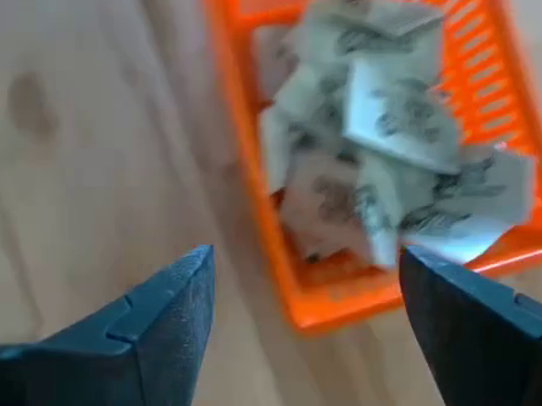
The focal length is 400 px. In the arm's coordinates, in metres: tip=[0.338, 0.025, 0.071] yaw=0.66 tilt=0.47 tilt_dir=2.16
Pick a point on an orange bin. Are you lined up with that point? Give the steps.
Orange bin: pixel (337, 290)
Going straight down, the gripper lands at: (291, 250)
Gap right in the image ≈ 0.015 m
Gap up in the image ≈ -0.014 m
Image right, in the arm's axes = (cos(yaw), sin(yaw)) = (cos(0.66), sin(0.66)) = (0.790, 0.613)
Image up, in the arm's axes = (-sin(yaw), cos(yaw)) = (-0.613, 0.790)
Move = gap right × image right + gap up × image up = 0.015 × (0.790, 0.613) + (-0.014) × (-0.613, 0.790) = (0.020, -0.002) m
New position = tip + move = (0.338, 0.025) + (0.020, -0.002) = (0.358, 0.023) m
Length of the move = √(0.020² + (-0.002)²) = 0.02010 m
Lined up (within 0.02 m)? 0.02010 ≥ 0.02, so no
